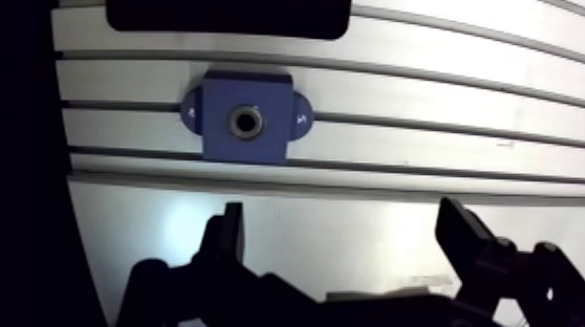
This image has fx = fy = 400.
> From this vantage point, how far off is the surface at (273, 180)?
39.9 cm
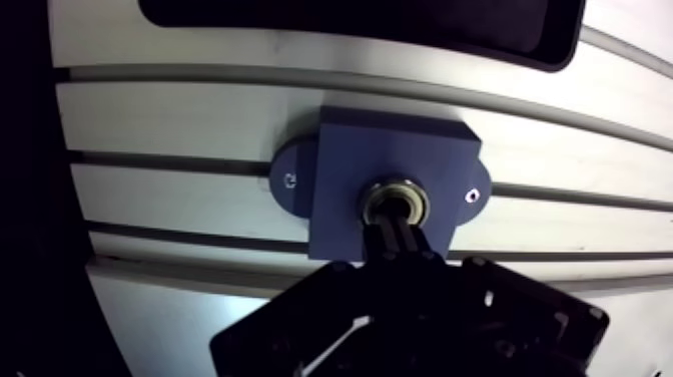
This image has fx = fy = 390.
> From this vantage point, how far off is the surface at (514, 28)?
15.3 cm
